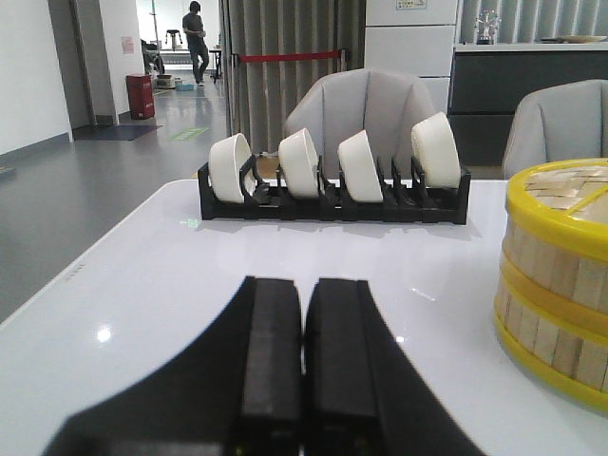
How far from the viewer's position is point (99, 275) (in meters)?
0.560

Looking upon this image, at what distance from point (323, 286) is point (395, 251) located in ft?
1.684

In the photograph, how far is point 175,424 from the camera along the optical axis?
0.218ft

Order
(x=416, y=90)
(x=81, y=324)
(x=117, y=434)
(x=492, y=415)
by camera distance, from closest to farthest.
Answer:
(x=117, y=434)
(x=492, y=415)
(x=81, y=324)
(x=416, y=90)

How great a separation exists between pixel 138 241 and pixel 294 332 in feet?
1.976

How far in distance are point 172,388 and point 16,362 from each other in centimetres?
42.0

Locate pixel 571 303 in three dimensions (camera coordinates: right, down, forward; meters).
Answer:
(0.196, 0.071, 0.346)

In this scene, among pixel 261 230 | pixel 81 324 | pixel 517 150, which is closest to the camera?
pixel 81 324

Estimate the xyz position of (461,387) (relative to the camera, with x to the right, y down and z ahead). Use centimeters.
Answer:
(12.5, 14.4, 37.5)

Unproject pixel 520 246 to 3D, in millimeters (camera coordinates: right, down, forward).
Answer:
(180, 33, 391)

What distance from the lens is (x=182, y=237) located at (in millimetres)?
669

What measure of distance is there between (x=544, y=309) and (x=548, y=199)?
0.289 ft

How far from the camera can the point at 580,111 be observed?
1.042 metres

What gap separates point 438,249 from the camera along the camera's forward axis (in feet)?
2.029

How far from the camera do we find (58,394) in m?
0.372

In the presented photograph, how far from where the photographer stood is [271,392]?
79 millimetres

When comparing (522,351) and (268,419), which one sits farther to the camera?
(522,351)

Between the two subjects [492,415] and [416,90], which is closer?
[492,415]

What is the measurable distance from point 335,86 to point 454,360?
126.4 cm

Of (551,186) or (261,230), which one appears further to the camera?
(261,230)

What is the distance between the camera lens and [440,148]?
678 millimetres

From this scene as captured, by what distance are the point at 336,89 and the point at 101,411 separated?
61.00 inches

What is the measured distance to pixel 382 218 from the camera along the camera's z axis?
0.704 m
